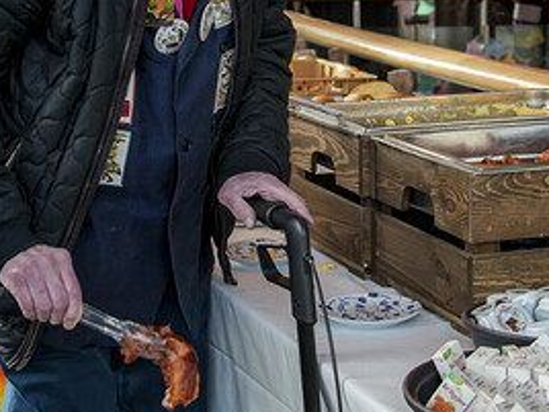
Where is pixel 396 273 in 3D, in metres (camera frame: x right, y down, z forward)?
(0.19, 0.11, 2.07)

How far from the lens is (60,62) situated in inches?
68.9

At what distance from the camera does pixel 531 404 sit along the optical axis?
1.40 m

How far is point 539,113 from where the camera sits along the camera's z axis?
7.79 ft

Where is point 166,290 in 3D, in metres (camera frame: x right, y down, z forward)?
(-0.16, 0.12, 1.97)

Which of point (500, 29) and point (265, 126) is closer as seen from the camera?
point (265, 126)

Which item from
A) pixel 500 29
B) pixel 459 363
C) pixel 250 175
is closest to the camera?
pixel 459 363

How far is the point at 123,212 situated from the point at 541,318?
59cm

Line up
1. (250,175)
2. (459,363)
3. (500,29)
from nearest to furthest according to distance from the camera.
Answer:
(459,363), (250,175), (500,29)

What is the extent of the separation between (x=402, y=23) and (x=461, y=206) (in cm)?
465

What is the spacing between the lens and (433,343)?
181cm

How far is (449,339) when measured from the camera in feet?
6.03

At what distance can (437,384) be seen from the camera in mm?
1555

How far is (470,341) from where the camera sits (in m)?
1.82

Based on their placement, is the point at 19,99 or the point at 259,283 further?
the point at 259,283

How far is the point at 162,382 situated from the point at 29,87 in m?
0.52

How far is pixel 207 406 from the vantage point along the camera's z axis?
221cm

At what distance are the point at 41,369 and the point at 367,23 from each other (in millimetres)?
4567

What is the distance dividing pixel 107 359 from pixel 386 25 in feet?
14.9

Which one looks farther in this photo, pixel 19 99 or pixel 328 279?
pixel 328 279

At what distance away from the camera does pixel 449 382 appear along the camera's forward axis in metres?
1.47

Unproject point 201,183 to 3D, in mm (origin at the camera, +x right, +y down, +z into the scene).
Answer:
(-103, -33, 1890)

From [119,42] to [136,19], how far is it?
4 centimetres
